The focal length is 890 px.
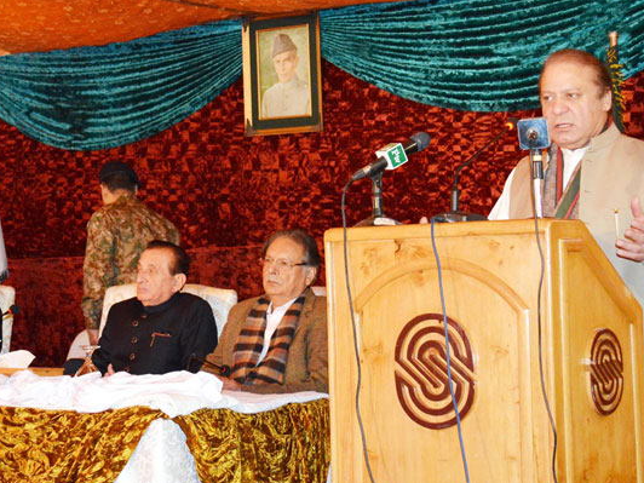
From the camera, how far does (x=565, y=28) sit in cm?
483

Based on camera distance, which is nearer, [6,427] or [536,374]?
[536,374]

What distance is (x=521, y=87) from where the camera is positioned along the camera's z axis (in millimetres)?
4971

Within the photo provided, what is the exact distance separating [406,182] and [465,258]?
3.68m

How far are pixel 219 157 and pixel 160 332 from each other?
2463 mm

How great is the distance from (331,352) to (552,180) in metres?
0.91

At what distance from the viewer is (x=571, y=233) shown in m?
1.89

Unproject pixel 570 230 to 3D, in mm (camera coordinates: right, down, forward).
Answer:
(527, -23, 1884)

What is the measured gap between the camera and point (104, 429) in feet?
9.02

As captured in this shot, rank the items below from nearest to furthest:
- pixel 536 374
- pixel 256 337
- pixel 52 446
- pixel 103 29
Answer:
pixel 536 374
pixel 52 446
pixel 256 337
pixel 103 29

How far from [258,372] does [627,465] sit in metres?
1.68

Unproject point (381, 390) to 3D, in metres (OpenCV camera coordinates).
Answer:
(0.13, 0.33, 2.01)

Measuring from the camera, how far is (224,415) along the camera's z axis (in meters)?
2.81

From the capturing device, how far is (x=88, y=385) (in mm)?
2960

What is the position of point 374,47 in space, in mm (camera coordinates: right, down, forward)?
(323, -1188, 5467)

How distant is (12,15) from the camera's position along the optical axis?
5590 millimetres

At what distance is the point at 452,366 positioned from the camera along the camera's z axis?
191 cm

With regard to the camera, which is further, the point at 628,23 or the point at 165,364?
the point at 628,23

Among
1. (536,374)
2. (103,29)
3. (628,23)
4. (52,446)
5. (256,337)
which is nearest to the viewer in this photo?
(536,374)

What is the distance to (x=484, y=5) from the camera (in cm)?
510

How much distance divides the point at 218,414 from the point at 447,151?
305 centimetres

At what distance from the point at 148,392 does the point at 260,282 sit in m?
3.13
